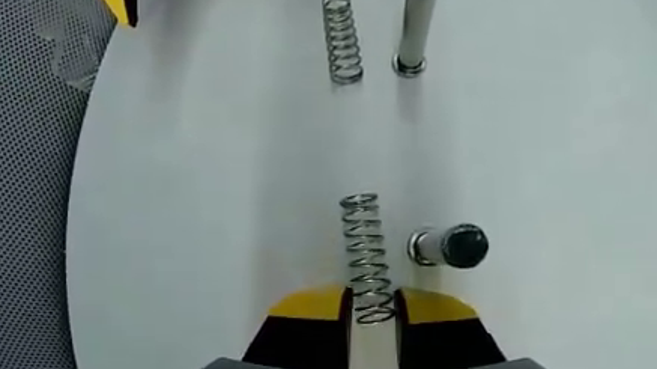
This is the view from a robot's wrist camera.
width check, the flat-lying spring located at (363, 243) vs 1 inch: is it wider
Reply YES or NO. NO
In this picture, how far from the camera is the pin located at (447, 246) in inches? Leave out the unit. 2.6
